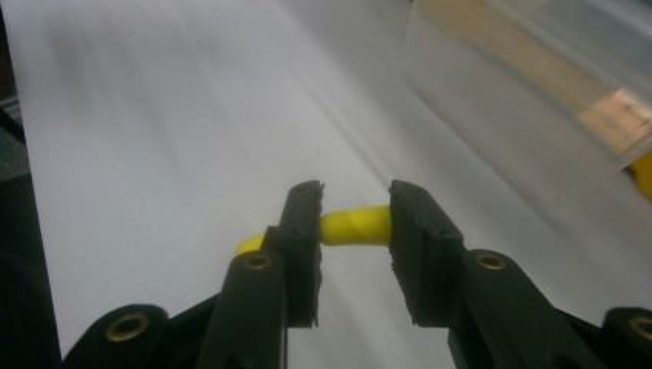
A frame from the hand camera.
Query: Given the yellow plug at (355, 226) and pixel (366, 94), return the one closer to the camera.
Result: The yellow plug at (355, 226)
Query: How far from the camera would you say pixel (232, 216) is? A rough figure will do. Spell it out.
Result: One hundred seventy millimetres
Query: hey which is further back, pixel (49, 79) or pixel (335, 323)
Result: Pixel (49, 79)
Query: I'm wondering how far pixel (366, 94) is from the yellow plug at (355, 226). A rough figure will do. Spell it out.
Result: One hundred forty-six millimetres
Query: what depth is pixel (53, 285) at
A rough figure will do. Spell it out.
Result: One hundred fifty-two millimetres
